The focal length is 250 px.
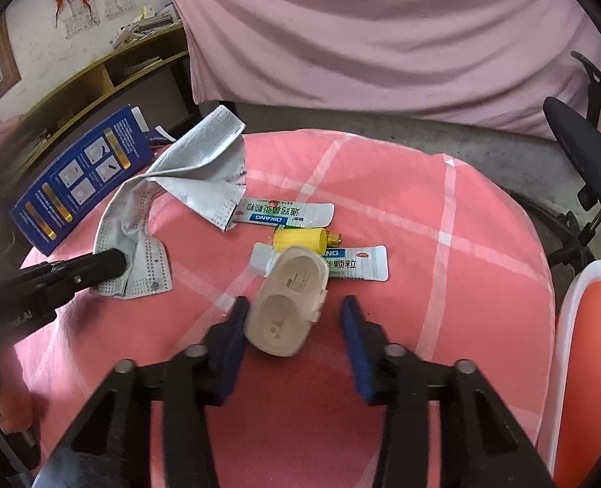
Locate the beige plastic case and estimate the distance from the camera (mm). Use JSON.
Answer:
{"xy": [288, 304], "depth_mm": 108}

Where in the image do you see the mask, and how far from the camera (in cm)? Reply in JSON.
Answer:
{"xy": [193, 164], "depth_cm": 13.5}

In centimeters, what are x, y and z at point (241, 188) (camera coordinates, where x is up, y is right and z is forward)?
(3.5, -3.6, 14.8)

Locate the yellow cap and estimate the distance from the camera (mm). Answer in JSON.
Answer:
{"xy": [300, 239], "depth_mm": 138}

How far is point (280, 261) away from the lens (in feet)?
0.40

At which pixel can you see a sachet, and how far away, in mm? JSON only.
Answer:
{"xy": [350, 264], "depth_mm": 136}

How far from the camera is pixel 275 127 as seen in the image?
1162mm

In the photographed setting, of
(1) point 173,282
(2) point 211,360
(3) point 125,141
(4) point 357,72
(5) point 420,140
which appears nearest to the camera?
(2) point 211,360

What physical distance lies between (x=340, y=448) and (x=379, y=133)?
3.556ft

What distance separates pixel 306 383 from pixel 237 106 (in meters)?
1.35

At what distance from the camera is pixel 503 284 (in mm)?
115

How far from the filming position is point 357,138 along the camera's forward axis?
0.22 meters

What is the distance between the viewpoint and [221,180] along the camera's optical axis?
0.470ft

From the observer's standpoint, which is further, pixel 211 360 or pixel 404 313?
pixel 404 313

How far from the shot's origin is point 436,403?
0.08 meters

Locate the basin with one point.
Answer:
(571, 308)

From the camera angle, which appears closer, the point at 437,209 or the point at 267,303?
the point at 267,303

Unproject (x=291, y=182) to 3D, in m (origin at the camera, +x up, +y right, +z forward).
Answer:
(0.049, -0.007, 0.190)

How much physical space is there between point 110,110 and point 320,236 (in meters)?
1.26

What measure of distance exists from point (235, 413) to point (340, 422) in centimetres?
4.6

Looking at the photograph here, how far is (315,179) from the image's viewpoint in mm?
188

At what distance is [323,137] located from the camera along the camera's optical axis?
0.732 ft
